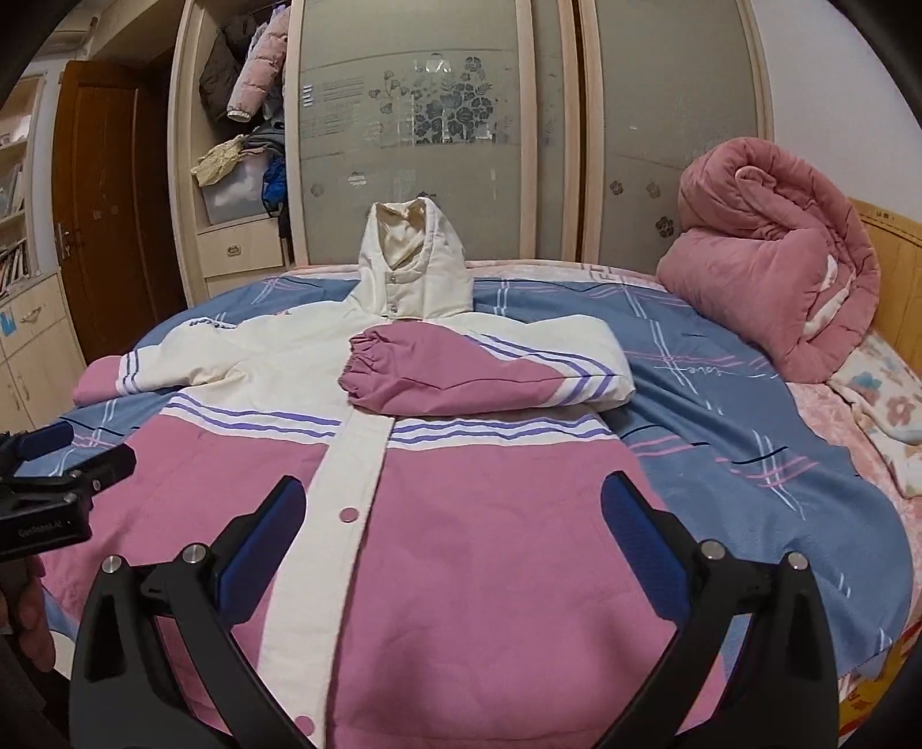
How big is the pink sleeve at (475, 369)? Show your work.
Physical span: about 23.5 cm
Opposite edges: (344, 369), (554, 369)
Span in the image = 554 - 344 = 210 px
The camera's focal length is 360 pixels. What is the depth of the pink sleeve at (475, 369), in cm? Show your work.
Depth = focal length * physical span / span in the image = 360 * 23.5 / 210 = 40.3 cm
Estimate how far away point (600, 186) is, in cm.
97.9
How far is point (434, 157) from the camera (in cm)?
96.8
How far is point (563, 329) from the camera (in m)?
0.46
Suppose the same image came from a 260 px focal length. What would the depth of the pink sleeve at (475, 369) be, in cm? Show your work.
Depth = focal length * physical span / span in the image = 260 * 23.5 / 210 = 29.1 cm
